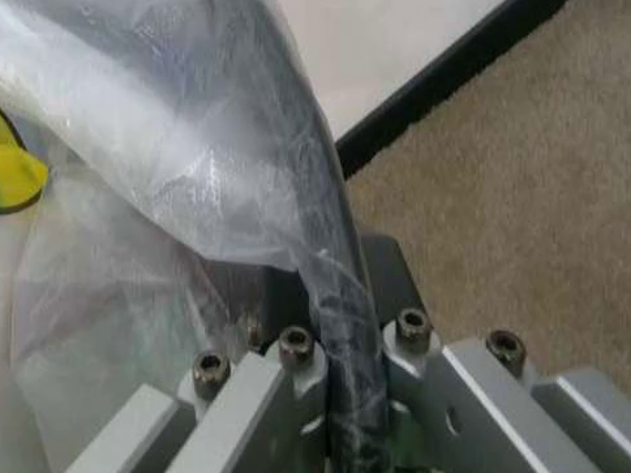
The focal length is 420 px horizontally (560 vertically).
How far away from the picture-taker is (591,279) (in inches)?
16.03

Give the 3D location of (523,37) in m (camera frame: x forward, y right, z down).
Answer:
(0.547, 0.257, -0.186)

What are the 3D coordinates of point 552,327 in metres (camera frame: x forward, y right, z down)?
(0.404, 0.213, 0.062)

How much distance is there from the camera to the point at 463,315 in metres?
0.442

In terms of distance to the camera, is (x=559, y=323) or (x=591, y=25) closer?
(x=559, y=323)

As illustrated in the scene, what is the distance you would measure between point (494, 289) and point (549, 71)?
0.220m

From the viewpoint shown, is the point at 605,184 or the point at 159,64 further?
the point at 605,184

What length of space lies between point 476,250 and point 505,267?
0.031 metres

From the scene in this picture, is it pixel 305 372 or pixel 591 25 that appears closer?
pixel 305 372

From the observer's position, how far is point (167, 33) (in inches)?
4.11

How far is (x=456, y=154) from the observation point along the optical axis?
52.4 cm

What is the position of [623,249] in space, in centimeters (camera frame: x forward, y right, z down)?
(40.6, 27.6, 0.9)

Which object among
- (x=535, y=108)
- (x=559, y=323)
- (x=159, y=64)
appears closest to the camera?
(x=159, y=64)

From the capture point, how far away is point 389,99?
1.773ft

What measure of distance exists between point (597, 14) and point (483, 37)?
0.125m

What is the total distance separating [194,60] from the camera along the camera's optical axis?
0.103 meters

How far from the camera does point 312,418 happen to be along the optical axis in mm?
90

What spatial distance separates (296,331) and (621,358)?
0.384m

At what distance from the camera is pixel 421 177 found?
533mm

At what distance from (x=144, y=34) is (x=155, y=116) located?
0.017m

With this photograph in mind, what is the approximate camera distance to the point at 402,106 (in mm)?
548

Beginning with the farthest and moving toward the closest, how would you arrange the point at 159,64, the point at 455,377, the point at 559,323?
the point at 559,323 > the point at 159,64 > the point at 455,377

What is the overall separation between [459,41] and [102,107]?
50.6 centimetres
